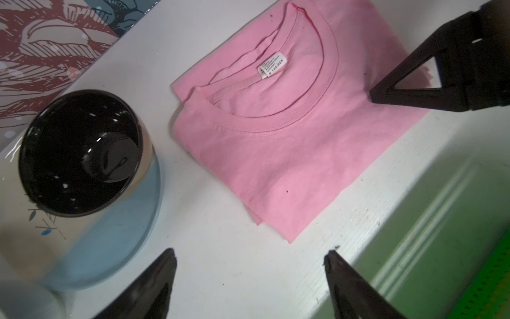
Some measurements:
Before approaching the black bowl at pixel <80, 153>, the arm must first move 18.6 cm left and 0.4 cm up.
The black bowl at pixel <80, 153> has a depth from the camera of 19.3 cm.
